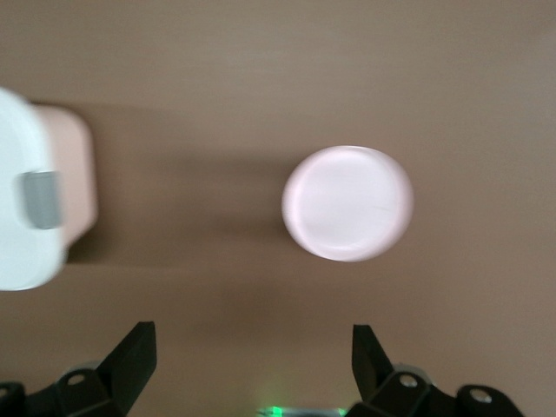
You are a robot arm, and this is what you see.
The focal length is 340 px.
- How far is the box @ column 30, row 218 from where the picture was taken?
- About 38.2 cm
- What distance is the pink plate @ column 347, row 202 from the camera at?
- About 53.8 cm
- Estimate depth: point column 278, row 245.
- About 56.1 cm
